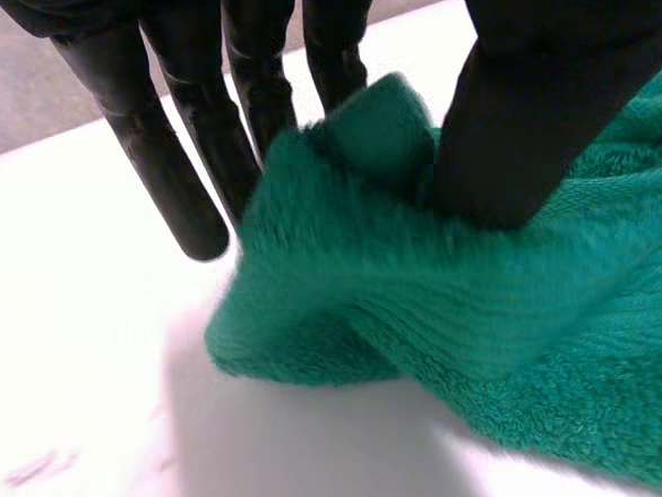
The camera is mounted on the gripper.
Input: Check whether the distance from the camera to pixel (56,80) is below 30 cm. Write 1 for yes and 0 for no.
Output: 0
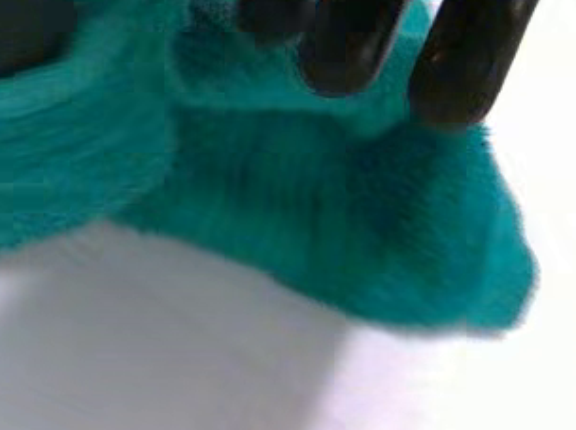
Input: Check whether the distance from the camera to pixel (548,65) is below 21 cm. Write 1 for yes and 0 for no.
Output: 0
